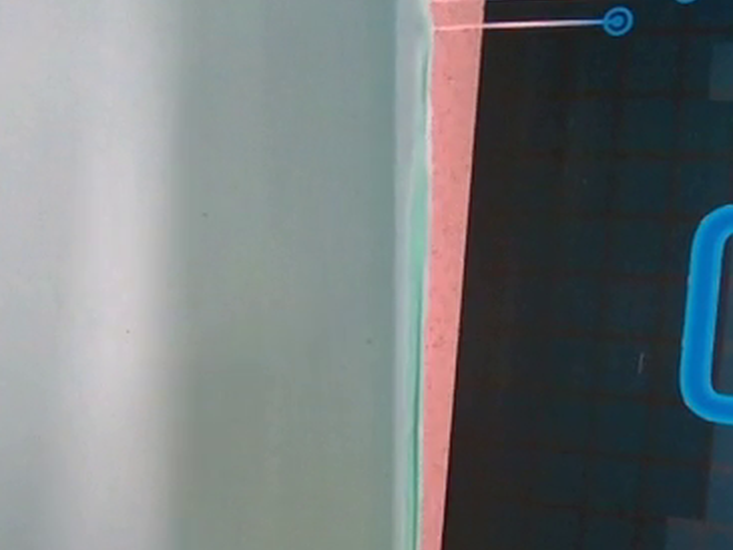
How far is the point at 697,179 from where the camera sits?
0.478m

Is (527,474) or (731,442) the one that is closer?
(731,442)

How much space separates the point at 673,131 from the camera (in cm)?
48.5

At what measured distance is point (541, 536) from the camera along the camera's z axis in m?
0.493

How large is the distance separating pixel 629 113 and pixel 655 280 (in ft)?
0.343

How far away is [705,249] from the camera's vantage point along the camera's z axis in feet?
1.553

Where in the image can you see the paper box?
(71, 280)

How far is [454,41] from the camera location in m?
0.466

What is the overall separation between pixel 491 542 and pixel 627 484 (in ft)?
0.319

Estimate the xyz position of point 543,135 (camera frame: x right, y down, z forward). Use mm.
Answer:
(113, -88, 511)

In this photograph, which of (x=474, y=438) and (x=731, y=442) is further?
(x=474, y=438)

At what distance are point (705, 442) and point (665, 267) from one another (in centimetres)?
11.0

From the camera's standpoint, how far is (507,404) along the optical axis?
0.506 metres

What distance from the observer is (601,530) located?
0.481 m

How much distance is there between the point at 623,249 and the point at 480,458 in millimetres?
162

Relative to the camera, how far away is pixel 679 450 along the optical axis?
0.469 metres

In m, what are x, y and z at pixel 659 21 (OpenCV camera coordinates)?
(0.180, -0.154, 0.493)
